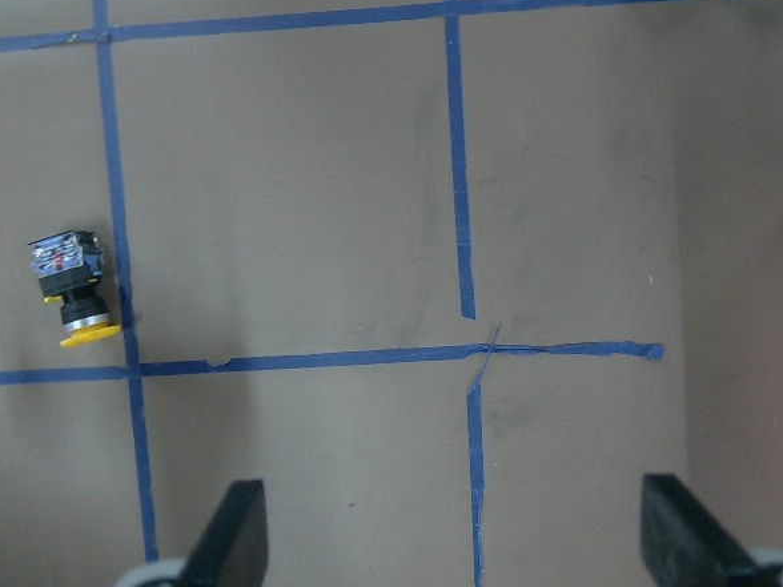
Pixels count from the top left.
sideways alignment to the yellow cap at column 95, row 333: left by 22.0 centimeters
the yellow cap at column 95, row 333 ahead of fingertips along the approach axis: 25.0 centimeters
